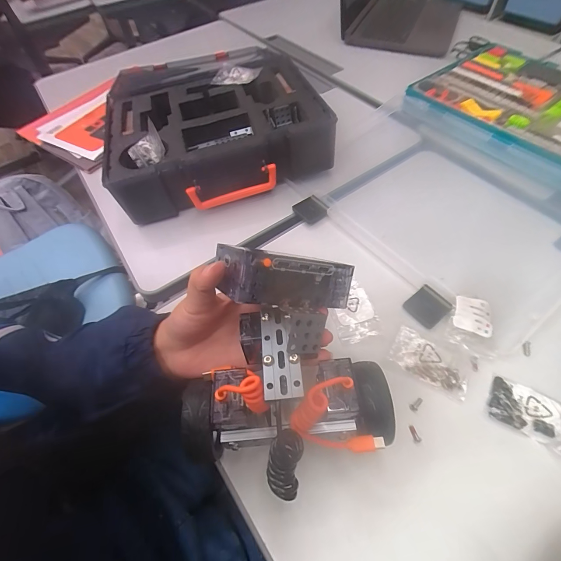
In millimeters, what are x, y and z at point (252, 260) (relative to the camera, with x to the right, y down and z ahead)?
(-17, -12, 181)

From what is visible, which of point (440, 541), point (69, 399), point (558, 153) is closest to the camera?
point (440, 541)

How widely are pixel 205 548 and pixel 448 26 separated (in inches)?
44.91

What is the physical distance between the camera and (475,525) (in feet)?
0.779

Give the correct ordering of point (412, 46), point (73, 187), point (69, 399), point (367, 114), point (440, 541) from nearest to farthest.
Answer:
point (440, 541) → point (69, 399) → point (367, 114) → point (412, 46) → point (73, 187)

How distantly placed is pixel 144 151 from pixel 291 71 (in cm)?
26.4

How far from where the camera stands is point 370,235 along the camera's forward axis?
0.388 metres

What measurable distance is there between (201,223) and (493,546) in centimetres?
43.8

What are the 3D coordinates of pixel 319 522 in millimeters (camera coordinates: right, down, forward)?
(32, 196, 246)

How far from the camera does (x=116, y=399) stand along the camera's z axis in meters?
0.269

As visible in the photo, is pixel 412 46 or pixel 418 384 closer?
pixel 418 384

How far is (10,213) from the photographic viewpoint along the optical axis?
924mm

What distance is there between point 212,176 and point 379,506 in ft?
1.260

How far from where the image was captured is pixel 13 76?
921mm

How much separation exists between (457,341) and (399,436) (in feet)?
0.365

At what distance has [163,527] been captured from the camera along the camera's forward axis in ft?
1.076

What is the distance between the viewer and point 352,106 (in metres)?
0.500

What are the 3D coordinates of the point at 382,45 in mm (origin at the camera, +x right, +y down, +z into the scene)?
(237, -549, 707)

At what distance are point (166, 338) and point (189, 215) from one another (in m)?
0.219

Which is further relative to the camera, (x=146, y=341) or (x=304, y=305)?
(x=146, y=341)

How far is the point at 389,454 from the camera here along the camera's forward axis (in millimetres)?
260

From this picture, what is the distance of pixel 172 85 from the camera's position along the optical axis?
19.51 inches

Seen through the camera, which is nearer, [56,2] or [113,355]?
[113,355]
